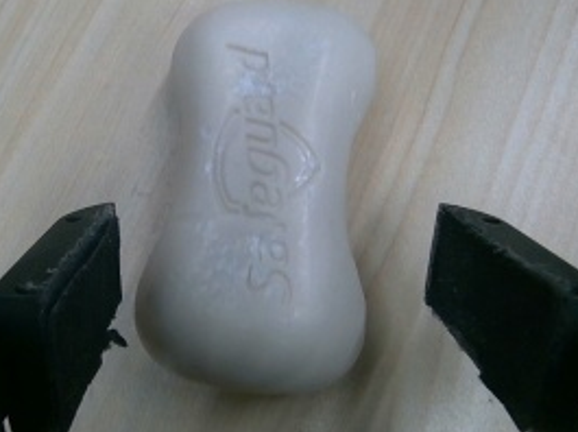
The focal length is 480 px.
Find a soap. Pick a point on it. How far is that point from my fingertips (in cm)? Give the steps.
Where the fingertips would meet: at (273, 236), depth: about 11.4 cm
Soap: at (262, 188), depth: about 10.0 cm
Forward = object depth - fingertip depth = 10.0 - 11.4 = -1.4 cm
Right of the fingertips: about -0.3 cm
Down from the fingertips: about -1.1 cm
Distance = sqrt(forward^2 + right^2 + down^2) = sqrt((-1.4)^2 + (-0.3)^2 + (-1.1)^2) = 1.8 cm
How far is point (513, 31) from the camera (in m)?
0.134
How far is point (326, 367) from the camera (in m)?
0.098
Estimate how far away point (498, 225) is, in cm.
8.5
